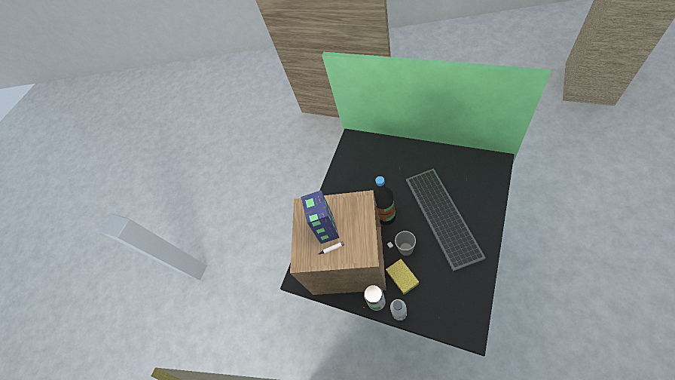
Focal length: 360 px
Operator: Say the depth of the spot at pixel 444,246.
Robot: 1.36 m
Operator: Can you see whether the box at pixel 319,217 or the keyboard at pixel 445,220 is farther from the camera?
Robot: The keyboard
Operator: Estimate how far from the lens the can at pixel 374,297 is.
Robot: 1.21 m
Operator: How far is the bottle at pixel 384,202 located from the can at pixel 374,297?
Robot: 0.34 m
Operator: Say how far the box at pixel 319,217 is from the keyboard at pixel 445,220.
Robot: 0.62 m
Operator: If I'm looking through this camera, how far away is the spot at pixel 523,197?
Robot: 2.34 m
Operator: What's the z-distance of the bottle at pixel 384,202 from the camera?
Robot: 1.30 m
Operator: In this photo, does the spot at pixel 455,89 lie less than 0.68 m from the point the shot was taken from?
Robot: No
